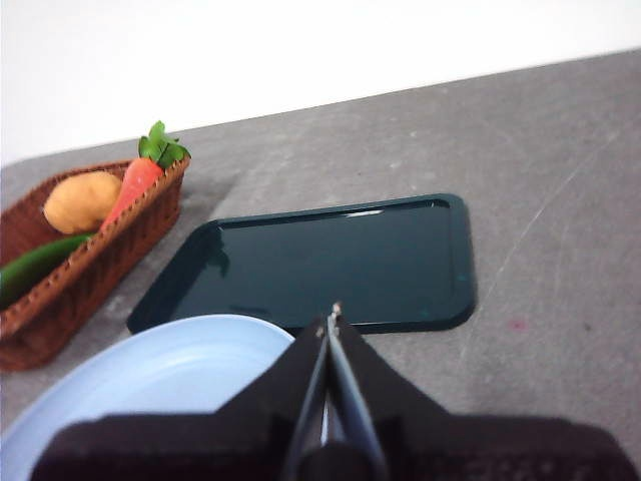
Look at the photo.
Prompt: At what distance from the camera does the spot at pixel (97, 228) appear?
Response: about 493 mm

Prompt: If I'm looking through this camera, how far away is the dark rectangular tray @ (331, 261)?
Response: about 370 mm

Prompt: How far off is the spot at pixel (455, 124) from whoever took this picture?
Response: about 548 mm

